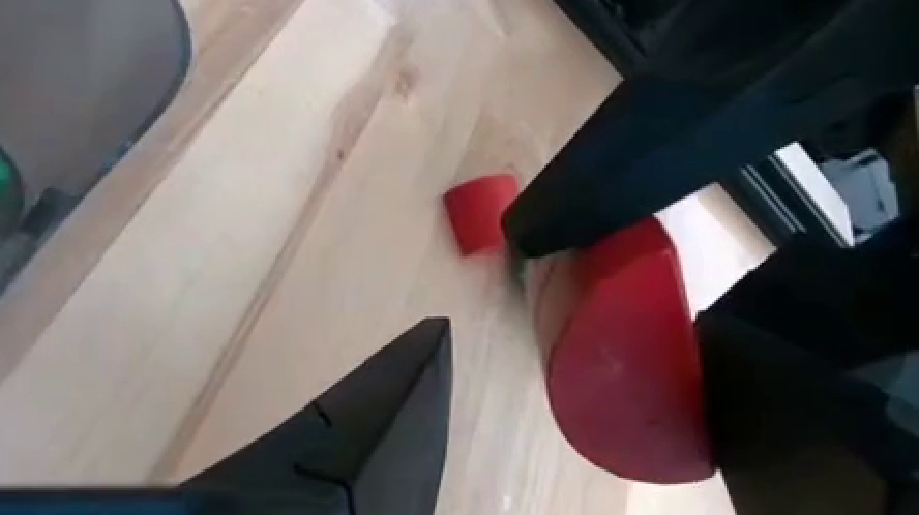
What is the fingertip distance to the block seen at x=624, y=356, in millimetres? Around 14mm to the block seen at x=624, y=356.
